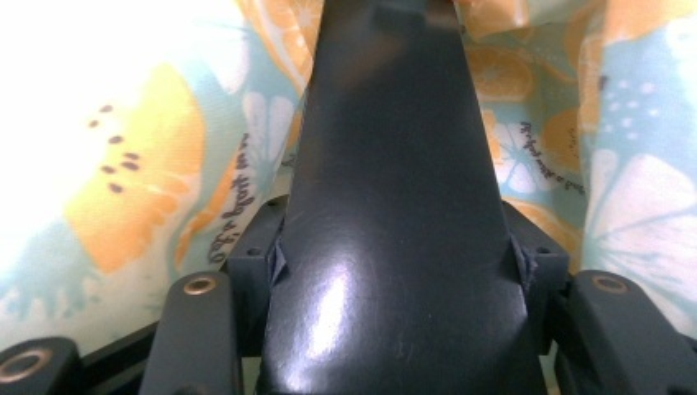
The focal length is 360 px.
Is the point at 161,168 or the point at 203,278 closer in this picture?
the point at 203,278

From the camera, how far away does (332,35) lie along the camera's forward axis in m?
0.140

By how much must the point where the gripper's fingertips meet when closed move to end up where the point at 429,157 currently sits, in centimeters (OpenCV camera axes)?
(1.1, -1.8, -2.2)

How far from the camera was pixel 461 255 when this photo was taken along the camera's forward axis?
7.7 centimetres

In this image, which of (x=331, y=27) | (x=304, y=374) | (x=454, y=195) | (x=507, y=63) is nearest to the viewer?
(x=304, y=374)

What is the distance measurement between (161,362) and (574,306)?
0.069 m

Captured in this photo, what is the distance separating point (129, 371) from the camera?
0.064 meters

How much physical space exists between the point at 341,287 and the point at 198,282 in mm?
28

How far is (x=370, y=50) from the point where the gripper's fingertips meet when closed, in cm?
6.4

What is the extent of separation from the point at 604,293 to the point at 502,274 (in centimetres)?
1.8

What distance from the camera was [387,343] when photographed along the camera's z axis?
67 mm

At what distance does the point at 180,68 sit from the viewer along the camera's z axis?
96mm

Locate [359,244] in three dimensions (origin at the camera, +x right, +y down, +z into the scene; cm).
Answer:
(0.2, 1.0, 7.8)

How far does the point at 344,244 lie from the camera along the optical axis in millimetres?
78

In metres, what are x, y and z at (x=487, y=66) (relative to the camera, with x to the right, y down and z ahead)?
(0.082, -0.078, 0.212)

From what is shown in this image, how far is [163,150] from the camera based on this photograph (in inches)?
3.64

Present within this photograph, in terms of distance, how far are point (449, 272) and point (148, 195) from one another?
7.5 cm

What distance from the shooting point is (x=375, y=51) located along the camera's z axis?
0.130 m

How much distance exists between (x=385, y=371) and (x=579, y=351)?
3.4cm

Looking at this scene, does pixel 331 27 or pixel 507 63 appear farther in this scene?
pixel 507 63

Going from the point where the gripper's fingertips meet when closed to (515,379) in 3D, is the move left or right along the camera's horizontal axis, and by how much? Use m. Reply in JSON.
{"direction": "right", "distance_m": 0.020}

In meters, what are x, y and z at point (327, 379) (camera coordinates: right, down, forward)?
(-0.004, 0.032, 0.063)

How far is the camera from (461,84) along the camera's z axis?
0.117 metres

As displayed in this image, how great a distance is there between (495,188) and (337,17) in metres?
0.111

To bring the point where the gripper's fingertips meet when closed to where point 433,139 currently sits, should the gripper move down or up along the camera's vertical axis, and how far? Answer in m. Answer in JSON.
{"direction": "up", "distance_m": 0.023}

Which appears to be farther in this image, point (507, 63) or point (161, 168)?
point (507, 63)

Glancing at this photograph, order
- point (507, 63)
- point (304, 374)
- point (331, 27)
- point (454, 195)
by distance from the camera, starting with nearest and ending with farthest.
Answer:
point (304, 374) → point (454, 195) → point (331, 27) → point (507, 63)
